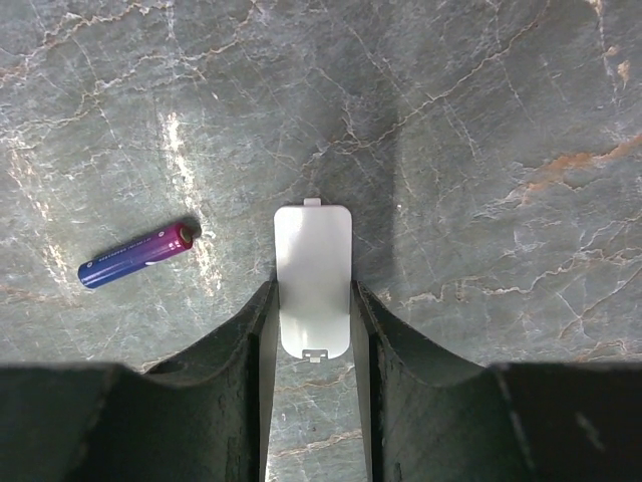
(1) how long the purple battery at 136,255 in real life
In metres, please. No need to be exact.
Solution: 0.05 metres
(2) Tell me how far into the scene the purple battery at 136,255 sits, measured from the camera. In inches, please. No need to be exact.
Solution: 5 inches
